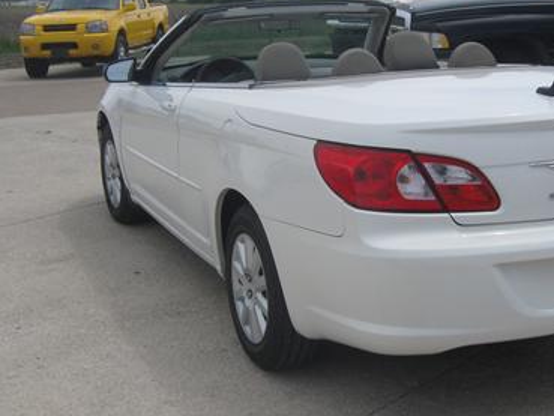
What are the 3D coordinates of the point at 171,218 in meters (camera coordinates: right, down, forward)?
(-0.56, 0.06, 5.20)

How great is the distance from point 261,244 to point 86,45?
15.3m

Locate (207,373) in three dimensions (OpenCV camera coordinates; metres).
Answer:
(-0.29, 0.70, 4.17)

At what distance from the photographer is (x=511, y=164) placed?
3.27 meters

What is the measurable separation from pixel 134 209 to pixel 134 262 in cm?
75

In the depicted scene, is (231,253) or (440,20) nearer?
(231,253)

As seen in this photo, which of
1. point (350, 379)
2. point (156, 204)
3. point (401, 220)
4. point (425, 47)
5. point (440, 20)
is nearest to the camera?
point (401, 220)

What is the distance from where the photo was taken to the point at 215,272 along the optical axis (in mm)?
5575

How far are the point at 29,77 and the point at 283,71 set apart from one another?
649 inches

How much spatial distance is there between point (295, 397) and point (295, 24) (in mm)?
2122

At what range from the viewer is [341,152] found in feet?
11.0

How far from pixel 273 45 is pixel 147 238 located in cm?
243

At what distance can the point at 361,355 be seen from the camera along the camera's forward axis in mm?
4155

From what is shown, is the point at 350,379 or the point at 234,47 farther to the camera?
the point at 234,47

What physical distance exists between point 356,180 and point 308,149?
28 centimetres

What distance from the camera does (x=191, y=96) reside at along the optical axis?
15.7 feet

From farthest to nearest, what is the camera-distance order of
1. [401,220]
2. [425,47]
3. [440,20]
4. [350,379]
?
[440,20]
[425,47]
[350,379]
[401,220]

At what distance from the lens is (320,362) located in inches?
160

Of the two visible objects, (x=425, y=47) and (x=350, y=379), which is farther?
(x=425, y=47)

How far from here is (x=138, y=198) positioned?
19.7ft

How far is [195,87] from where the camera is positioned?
485 centimetres

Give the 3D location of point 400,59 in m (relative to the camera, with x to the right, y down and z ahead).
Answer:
(0.60, -0.72, 4.64)

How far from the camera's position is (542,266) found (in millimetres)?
3245
